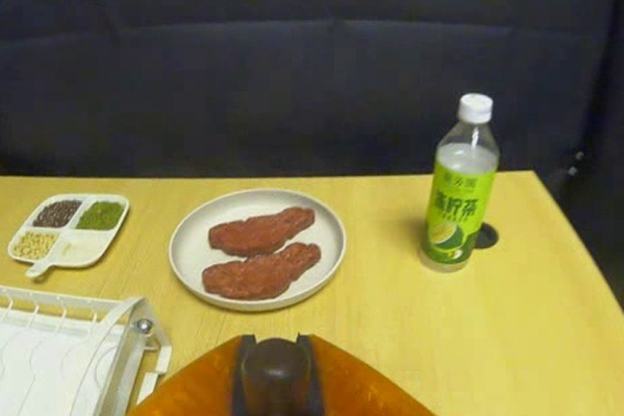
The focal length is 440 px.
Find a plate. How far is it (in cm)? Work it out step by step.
Pixel: (248, 203)
Edge pixels: (169, 250), (344, 250)
Apparent size = 344 - 169 = 175 px
Real size ≈ 18.7 cm
Distance from the camera = focal length * real size / apparent size = 440 * 18.7 / 175 = 47.0 cm
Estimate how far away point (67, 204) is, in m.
0.559
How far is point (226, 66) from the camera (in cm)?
60.6
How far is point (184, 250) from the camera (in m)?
0.463
